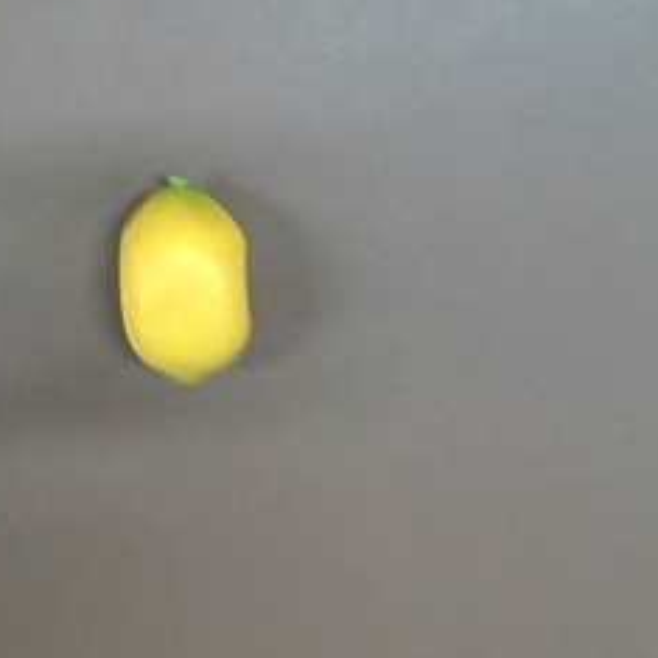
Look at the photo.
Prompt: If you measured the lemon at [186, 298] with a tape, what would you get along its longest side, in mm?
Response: Somewhere around 91 millimetres.

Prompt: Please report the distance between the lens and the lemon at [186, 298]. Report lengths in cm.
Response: The lemon at [186, 298] sits about 47.2 centimetres away.

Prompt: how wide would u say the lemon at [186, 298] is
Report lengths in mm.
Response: 54 millimetres

